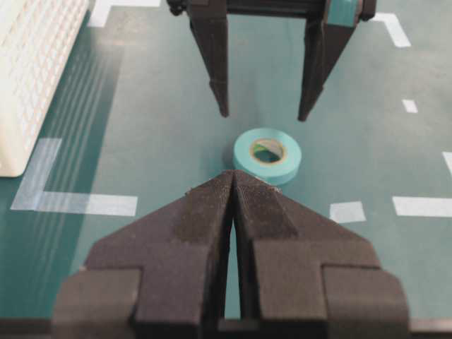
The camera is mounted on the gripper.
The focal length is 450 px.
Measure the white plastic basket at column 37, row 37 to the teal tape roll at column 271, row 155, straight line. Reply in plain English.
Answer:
roughly 20.4 centimetres
